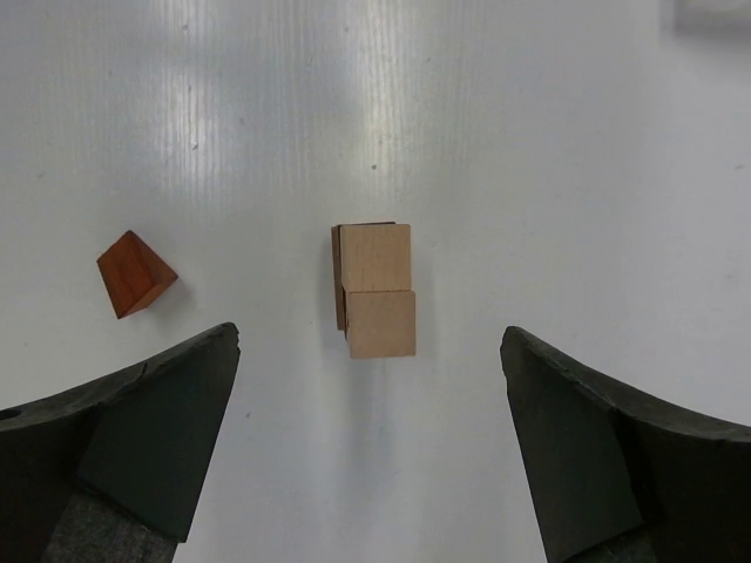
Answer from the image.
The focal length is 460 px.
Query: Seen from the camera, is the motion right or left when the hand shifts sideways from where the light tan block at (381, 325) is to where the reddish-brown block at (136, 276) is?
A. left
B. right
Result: A
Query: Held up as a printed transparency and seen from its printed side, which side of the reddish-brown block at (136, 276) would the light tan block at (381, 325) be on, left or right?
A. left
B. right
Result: B
